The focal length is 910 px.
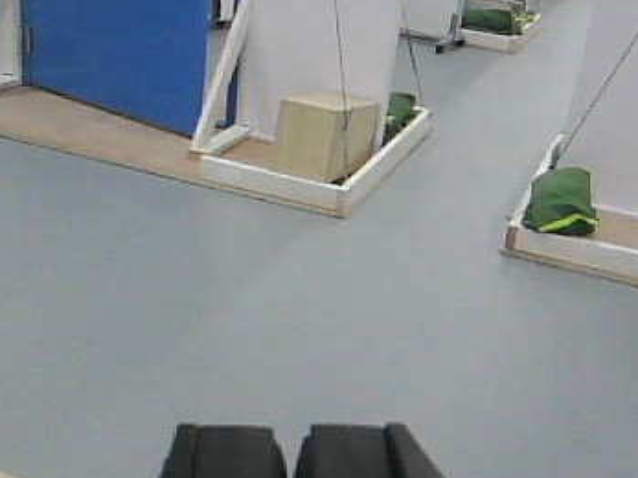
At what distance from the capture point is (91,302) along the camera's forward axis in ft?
7.291

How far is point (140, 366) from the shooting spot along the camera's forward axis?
1988mm

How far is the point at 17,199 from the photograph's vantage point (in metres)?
2.747

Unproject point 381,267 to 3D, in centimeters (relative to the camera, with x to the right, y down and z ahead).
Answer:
(17.6, 8.1, 258.0)

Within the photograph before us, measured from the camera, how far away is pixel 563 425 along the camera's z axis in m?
1.978

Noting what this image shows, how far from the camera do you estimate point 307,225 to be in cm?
280.8

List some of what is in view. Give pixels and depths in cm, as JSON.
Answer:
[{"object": "wide grey floor", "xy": [258, 298], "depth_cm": 232.9}]

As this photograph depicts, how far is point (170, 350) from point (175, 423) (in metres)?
0.260

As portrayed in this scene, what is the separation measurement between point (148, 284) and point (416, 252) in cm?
81.8

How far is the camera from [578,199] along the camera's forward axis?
2.779 m

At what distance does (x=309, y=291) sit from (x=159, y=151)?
1090 millimetres

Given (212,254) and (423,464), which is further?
(212,254)

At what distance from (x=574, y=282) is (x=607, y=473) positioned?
2.867 feet

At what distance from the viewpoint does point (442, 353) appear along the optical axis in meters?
2.190

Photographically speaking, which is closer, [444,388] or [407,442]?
[407,442]

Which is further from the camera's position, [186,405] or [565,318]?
[565,318]

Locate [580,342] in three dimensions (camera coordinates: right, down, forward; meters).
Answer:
(0.653, 0.261, 2.313)

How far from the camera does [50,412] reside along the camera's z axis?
5.908ft
